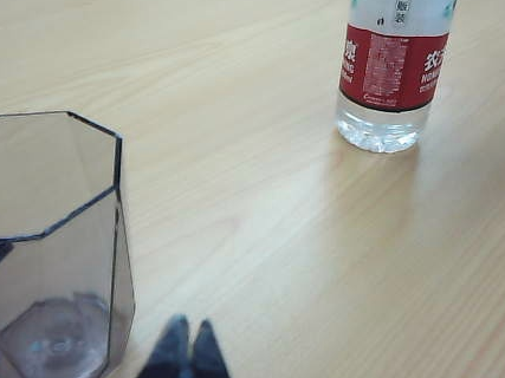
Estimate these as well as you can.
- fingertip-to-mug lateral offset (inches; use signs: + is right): -2.5
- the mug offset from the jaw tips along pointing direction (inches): 2.2
